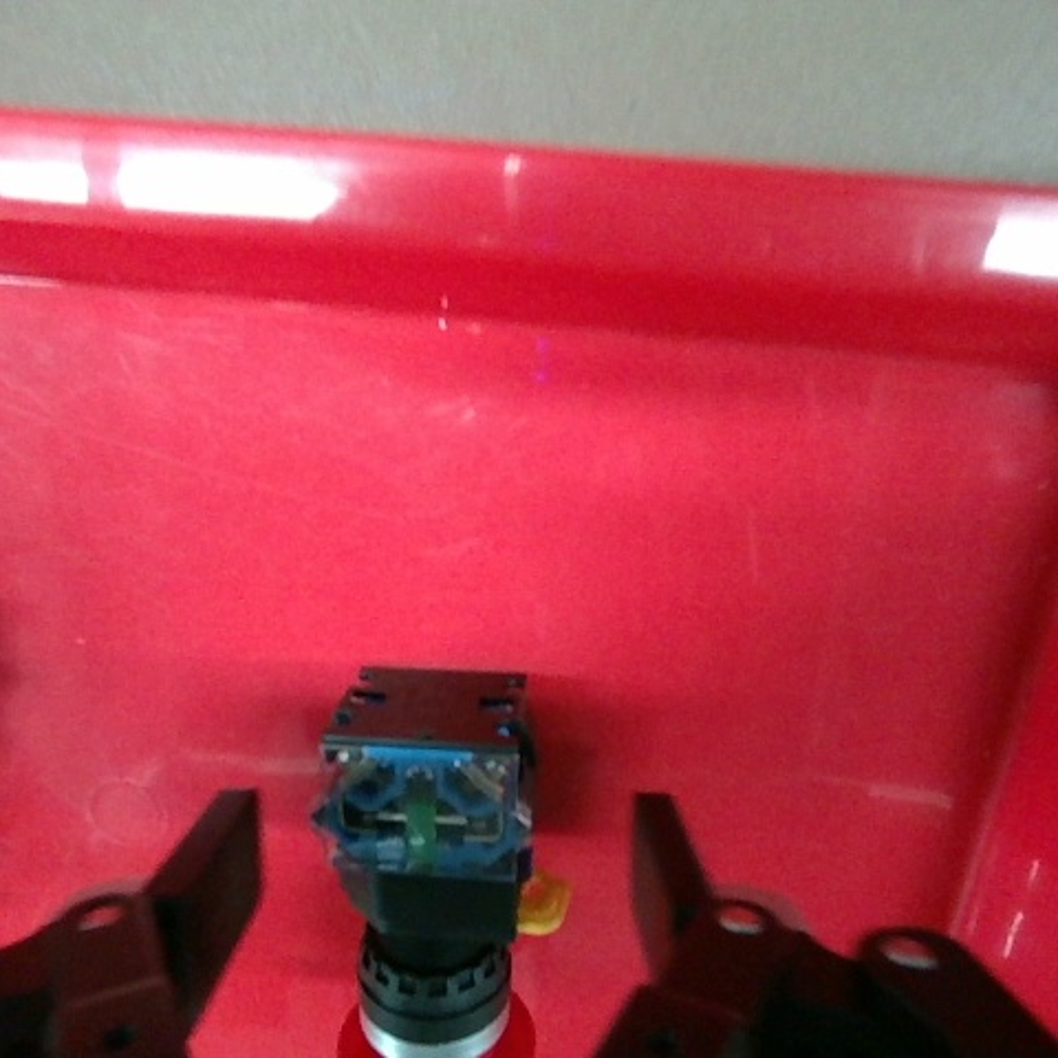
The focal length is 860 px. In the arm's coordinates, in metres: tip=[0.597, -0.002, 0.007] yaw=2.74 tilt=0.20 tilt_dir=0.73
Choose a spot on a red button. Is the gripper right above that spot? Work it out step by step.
Red button: at (426, 827)
Spot straight below the gripper: (444, 861)
Offset right in the picture ~ 0.001 m
Offset up in the picture ~ 0.020 m
Picture right, in the arm's axes = (cos(yaw), sin(yaw)) = (cos(2.74), sin(2.74)) = (-0.920, 0.391)
Picture up, in the arm's axes = (-sin(yaw), cos(yaw)) = (-0.391, -0.920)
Move = offset right * picture right + offset up * picture up = 0.001 * (-0.920, 0.391) + 0.020 * (-0.391, -0.920) = (-0.009, -0.018) m
New position = tip + move = (0.597, -0.002) + (-0.009, -0.018) = (0.588, -0.020) m
Length of the move = sqrt((-0.009)**2 + (-0.018)**2) = 0.02012 m
Lined up (within 0.02 m)? 0.02012 >= 0.02, so no
